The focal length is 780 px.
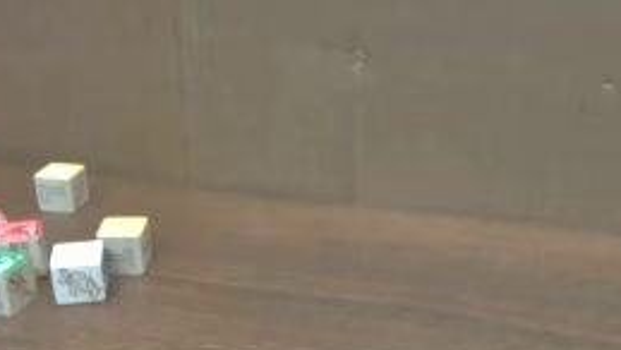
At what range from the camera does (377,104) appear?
0.618m

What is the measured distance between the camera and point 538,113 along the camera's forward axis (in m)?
0.579

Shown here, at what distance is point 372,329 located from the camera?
1.535ft

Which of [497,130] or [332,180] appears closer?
[497,130]

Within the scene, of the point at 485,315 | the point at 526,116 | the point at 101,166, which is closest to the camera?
the point at 485,315

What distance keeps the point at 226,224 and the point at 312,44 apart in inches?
6.12

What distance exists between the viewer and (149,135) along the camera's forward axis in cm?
69.6

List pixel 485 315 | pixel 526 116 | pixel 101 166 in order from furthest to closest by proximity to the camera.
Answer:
1. pixel 101 166
2. pixel 526 116
3. pixel 485 315

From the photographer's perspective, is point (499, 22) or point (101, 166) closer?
point (499, 22)

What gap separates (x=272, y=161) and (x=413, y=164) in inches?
4.79

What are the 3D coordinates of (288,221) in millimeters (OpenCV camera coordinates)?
(-16, 38, 618)

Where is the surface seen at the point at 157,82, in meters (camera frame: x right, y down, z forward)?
(-0.127, -0.076, 0.676)

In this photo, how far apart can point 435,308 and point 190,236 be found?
204 mm

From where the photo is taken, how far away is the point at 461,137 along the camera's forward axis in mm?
605

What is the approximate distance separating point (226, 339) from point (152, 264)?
0.112 metres

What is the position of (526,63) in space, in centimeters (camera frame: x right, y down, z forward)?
(16.0, -8.2, 57.0)

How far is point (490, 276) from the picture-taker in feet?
1.730

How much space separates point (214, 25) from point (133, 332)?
273mm

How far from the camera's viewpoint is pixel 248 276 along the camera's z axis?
21.02 inches

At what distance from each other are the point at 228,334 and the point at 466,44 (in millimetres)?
277

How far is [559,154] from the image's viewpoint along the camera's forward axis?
58.3 centimetres

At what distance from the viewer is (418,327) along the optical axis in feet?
1.540

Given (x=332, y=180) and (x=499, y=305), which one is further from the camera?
(x=332, y=180)
